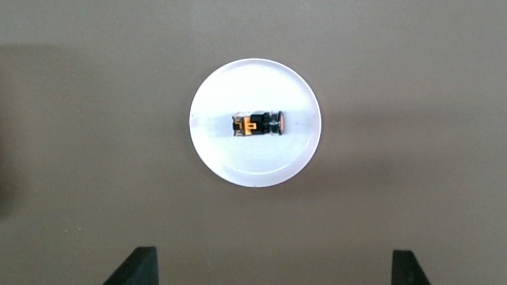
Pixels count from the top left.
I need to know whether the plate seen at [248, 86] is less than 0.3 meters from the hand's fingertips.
no
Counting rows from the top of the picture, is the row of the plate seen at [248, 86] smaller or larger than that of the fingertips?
smaller
